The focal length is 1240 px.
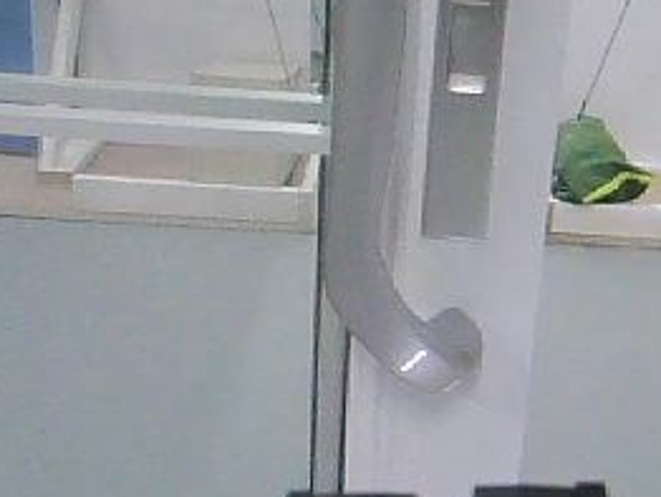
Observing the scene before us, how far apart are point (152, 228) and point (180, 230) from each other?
1.1cm

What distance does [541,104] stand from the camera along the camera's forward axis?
482 mm

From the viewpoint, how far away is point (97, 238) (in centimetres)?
53.5

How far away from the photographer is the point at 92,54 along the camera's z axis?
0.508 metres

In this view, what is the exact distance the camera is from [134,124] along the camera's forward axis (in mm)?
507

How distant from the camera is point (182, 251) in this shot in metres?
0.535

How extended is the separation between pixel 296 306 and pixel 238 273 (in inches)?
1.12

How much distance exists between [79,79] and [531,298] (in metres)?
0.202

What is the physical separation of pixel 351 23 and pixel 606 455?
1.631 m

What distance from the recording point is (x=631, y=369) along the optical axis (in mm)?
2238

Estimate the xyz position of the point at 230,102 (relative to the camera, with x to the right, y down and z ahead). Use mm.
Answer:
(-39, -58, 508)

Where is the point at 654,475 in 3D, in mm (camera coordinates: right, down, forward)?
(497, 350, 1895)

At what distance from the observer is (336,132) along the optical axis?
17.44 inches

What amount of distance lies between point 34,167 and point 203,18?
0.095 metres

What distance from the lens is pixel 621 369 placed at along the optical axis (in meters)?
2.236

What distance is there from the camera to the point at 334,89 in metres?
0.441

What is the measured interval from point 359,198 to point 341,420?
135 mm

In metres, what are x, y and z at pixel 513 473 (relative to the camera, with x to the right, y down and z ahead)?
(0.080, 0.098, 0.542)
